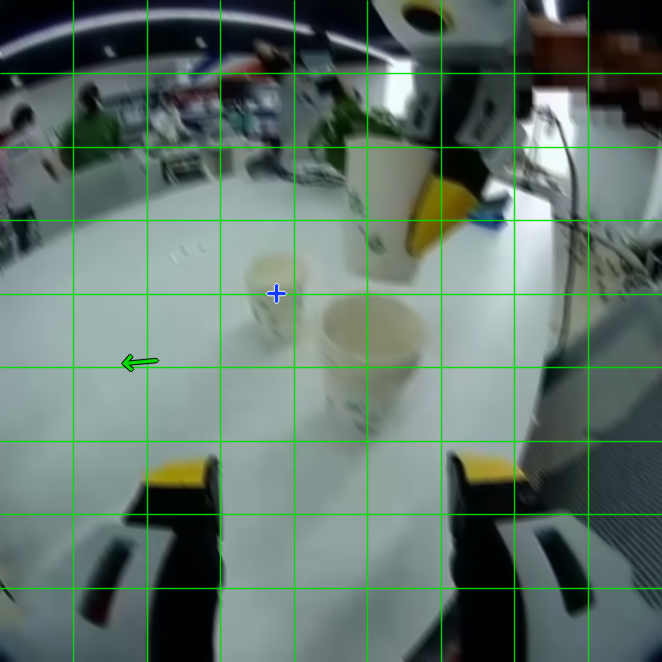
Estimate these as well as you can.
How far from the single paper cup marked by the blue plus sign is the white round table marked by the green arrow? 20.5cm
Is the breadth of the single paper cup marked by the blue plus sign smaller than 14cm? Yes
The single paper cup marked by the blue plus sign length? 9.8cm
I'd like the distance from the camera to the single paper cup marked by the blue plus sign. 30.1cm
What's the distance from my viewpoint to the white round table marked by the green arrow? 29.5cm
